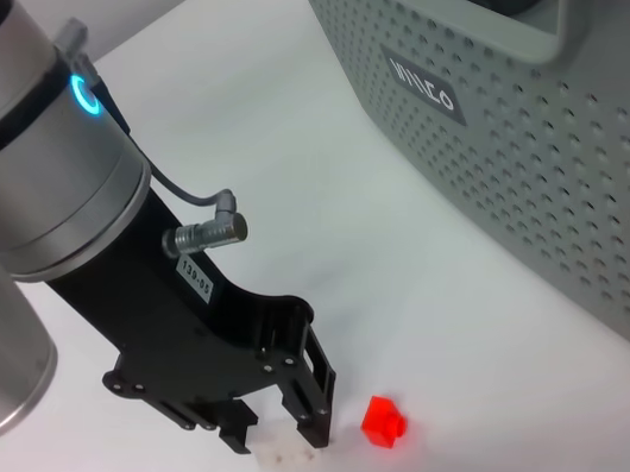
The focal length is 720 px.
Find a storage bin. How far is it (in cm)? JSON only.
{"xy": [530, 119], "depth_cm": 22.9}
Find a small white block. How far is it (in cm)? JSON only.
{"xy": [284, 458], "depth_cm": 32.2}
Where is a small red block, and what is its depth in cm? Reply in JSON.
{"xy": [383, 420], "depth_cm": 30.0}
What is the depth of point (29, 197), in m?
0.191
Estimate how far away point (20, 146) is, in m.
0.185
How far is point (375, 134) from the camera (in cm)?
44.3
